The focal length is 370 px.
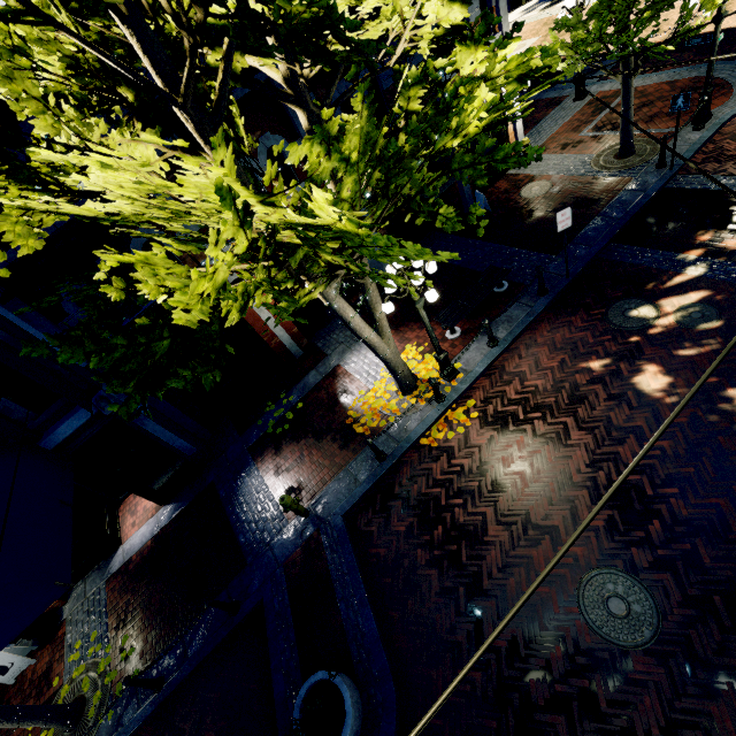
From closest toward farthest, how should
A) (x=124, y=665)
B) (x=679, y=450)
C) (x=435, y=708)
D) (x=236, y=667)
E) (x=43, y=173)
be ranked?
(x=435, y=708)
(x=43, y=173)
(x=679, y=450)
(x=236, y=667)
(x=124, y=665)

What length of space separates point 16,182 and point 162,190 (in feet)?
9.17

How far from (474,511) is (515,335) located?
446cm

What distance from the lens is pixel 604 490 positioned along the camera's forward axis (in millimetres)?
6484

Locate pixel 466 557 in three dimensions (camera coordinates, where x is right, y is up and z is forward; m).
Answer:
(1.81, -3.48, 6.76)

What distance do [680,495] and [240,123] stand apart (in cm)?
978

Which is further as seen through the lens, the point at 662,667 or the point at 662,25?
the point at 662,25

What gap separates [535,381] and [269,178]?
7133mm

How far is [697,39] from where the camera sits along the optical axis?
10141 millimetres

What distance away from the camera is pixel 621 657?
16.9ft

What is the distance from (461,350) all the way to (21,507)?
9.86m

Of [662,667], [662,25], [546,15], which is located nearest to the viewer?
[662,667]

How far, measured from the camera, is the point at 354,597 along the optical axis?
23.0 ft

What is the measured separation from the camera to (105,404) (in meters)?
8.58

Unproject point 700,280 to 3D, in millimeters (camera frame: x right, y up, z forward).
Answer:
(7400, 1955, 8180)

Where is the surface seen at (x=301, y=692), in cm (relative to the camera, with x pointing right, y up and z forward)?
(-107, -525, 595)

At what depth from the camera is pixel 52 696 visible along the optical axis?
855cm

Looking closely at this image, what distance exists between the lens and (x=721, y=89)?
1205 cm

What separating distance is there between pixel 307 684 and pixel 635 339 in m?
9.11

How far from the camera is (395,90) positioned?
1046cm

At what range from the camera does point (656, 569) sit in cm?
556

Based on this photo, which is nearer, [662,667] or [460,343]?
[662,667]

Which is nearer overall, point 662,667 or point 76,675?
point 662,667
